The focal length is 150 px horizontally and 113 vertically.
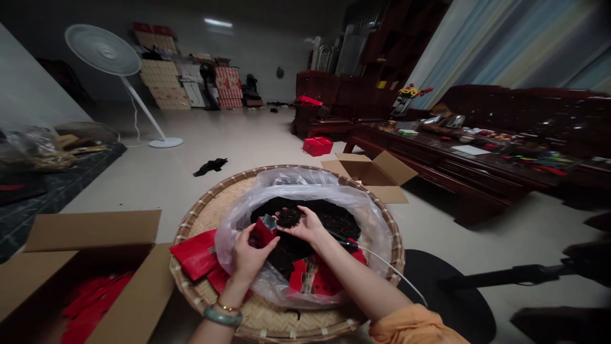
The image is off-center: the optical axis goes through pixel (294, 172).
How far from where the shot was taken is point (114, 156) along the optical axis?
151.5cm

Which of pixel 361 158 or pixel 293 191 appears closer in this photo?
pixel 293 191

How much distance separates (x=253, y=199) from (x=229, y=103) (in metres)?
5.158

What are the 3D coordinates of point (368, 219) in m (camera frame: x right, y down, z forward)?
(0.249, 0.211, 0.501)

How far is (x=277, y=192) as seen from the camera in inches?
16.21

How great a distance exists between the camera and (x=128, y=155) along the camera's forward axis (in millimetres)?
1634

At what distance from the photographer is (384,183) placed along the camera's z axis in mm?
1132

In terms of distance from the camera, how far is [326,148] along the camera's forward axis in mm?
1826

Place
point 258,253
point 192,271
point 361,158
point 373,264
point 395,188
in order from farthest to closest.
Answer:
point 361,158 → point 395,188 → point 373,264 → point 192,271 → point 258,253

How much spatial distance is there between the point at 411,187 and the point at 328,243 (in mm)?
1459

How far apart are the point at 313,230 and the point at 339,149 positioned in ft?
5.643

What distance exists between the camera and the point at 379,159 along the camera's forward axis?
1.193 meters

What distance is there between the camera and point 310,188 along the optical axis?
1.529 ft

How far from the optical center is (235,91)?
13.852 feet

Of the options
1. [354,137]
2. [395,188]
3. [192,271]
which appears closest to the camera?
[192,271]

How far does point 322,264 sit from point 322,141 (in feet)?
5.574

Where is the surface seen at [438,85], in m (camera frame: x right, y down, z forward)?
(2.251, -1.794, 2.323)

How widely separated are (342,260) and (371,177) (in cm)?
114.9

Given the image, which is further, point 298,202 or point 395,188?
point 395,188

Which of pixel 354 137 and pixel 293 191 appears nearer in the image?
pixel 293 191

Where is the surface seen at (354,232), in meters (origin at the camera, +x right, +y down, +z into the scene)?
(0.198, 0.267, 0.494)

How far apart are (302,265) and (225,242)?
0.659 feet

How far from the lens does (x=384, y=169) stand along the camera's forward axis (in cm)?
113.0
